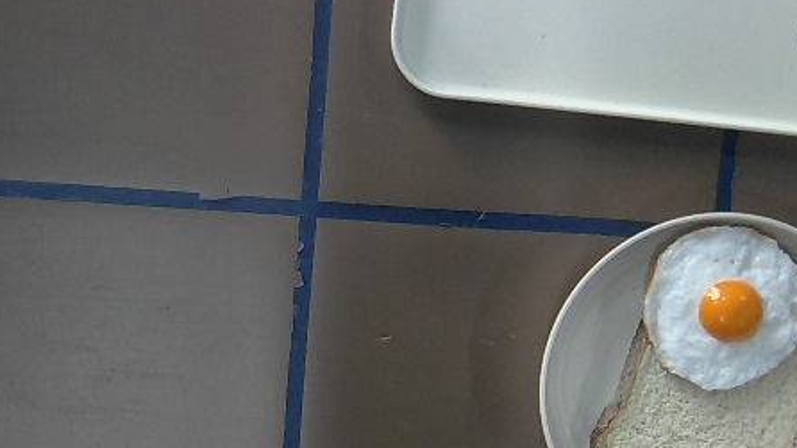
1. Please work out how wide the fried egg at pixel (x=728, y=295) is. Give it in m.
Approx. 0.090 metres.
